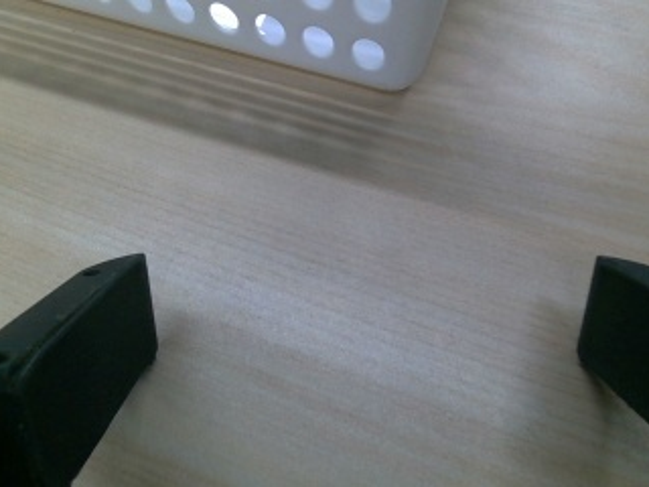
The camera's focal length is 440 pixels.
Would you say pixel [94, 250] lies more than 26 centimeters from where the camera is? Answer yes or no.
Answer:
no
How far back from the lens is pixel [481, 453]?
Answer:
9 centimeters
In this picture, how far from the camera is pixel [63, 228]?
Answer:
11 centimeters
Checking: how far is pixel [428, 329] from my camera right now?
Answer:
10 centimeters
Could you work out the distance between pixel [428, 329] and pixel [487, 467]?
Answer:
3 centimeters
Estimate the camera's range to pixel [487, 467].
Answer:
9 centimeters
